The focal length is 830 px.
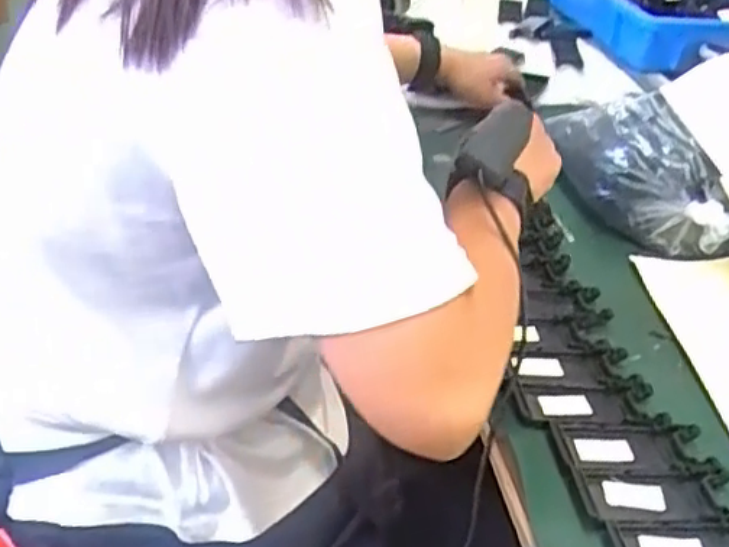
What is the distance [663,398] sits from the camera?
0.575m

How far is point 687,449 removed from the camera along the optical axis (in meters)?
0.535

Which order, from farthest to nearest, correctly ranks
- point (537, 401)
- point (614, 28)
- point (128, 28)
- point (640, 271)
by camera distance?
point (614, 28)
point (640, 271)
point (537, 401)
point (128, 28)

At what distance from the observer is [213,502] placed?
0.583 m

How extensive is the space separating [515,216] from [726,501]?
219 mm

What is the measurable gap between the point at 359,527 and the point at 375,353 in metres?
0.251

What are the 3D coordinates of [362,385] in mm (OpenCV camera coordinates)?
(-1, 58, 433)

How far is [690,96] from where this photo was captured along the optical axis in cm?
79.2

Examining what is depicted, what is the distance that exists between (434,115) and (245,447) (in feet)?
1.591

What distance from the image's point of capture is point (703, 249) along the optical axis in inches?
28.35

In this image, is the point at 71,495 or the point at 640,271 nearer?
the point at 71,495

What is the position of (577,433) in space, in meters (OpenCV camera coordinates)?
(0.138, 0.103, 0.542)

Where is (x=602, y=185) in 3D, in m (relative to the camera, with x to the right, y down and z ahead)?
(0.218, -0.080, 0.762)

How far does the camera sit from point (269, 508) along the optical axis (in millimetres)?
600

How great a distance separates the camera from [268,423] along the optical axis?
0.622 meters

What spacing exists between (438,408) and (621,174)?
1.370 feet

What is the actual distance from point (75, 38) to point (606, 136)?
52.7 cm

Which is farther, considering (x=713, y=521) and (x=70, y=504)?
(x=70, y=504)

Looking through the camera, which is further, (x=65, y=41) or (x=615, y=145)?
(x=615, y=145)

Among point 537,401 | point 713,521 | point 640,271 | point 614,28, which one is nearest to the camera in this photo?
point 713,521

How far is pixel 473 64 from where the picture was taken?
0.956 meters

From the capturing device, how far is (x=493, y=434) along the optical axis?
1.765 ft

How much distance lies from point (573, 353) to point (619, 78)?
0.608 m
